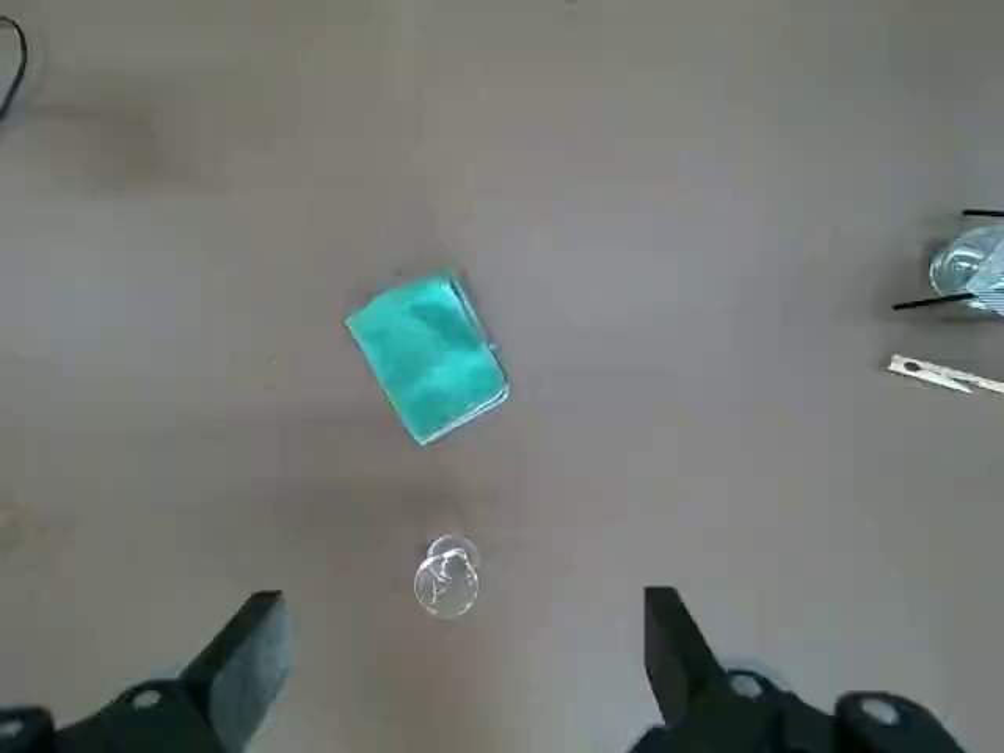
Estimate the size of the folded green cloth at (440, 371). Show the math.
Actual size ≈ 15.1 cm
Endpoints: (393, 287), (469, 421)
Size in the image = √((469 - 393)² + (421 - 287)²) = 154 px
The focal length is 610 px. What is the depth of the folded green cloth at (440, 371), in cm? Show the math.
Distance = focal length × actual size / size in the image = 610 × 15.1 / 154 = 59.8 cm
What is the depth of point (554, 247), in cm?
60.7
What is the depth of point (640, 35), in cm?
59.1
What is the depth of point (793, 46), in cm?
59.2
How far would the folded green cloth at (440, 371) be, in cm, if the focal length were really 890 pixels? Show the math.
Distance = focal length × actual size / size in the image = 890 × 15.1 / 154 = 87.3 cm
